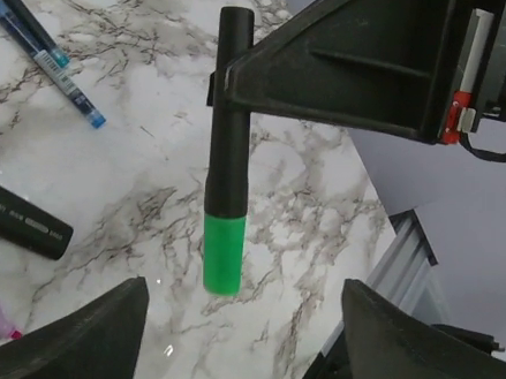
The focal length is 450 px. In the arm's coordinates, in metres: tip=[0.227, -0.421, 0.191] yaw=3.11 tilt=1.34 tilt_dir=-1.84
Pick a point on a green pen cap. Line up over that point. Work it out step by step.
Green pen cap: at (223, 234)
Going straight down, the gripper lands at: (42, 340)
Offset right in the picture ≈ 0.001 m
Offset up in the picture ≈ 0.025 m
Picture right, in the arm's axes = (cos(yaw), sin(yaw)) = (cos(3.11), sin(3.11)) = (-1.000, 0.032)
Picture up, in the arm's axes = (-sin(yaw), cos(yaw)) = (-0.032, -1.000)
Move = offset right · picture right + offset up · picture up = 0.001 · (-1.000, 0.032) + 0.025 · (-0.032, -1.000) = (-0.002, -0.025) m
Target = tip + move = (0.227, -0.421) + (-0.002, -0.025) = (0.225, -0.446) m
Length of the move = √((-0.002)² + (-0.025)²) = 0.025 m
Lined up before moving (within 0.02 m)? 0.025 ≥ 0.02, so no
